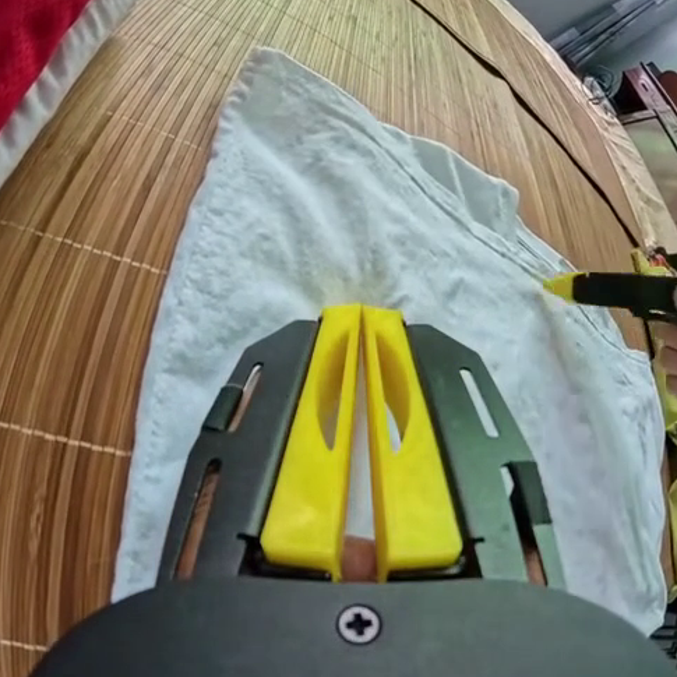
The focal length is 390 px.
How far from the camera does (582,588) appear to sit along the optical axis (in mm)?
284

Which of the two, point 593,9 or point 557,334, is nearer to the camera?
point 557,334

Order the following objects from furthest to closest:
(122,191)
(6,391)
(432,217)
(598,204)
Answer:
(598,204) > (432,217) > (122,191) > (6,391)

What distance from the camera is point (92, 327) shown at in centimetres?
15.7

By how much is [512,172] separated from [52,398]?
0.564 meters

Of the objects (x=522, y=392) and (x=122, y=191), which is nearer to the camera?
(x=122, y=191)

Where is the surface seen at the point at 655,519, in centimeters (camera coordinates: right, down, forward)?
(45.9, 27.4, 42.8)

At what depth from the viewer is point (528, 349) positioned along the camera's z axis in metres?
0.336

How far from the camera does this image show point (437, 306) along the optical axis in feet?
0.877

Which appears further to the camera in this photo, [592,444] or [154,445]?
[592,444]

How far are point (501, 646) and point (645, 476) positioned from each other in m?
0.599

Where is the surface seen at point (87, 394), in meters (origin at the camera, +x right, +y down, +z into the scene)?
(-0.107, 0.025, 0.148)

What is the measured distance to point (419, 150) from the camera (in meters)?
0.330

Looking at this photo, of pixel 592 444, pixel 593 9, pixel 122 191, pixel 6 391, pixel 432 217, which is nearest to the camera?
pixel 6 391

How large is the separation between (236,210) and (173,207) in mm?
35

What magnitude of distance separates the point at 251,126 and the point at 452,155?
0.725 feet

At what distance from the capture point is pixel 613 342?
1.672ft

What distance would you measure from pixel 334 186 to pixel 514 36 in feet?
4.092

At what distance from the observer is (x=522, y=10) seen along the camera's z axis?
184.5 centimetres

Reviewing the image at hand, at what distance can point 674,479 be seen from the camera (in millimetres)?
580

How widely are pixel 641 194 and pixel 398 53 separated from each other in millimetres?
1588

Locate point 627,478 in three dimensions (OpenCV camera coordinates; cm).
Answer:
(35.6, 17.9, 39.3)

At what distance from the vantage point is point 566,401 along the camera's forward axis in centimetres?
35.7
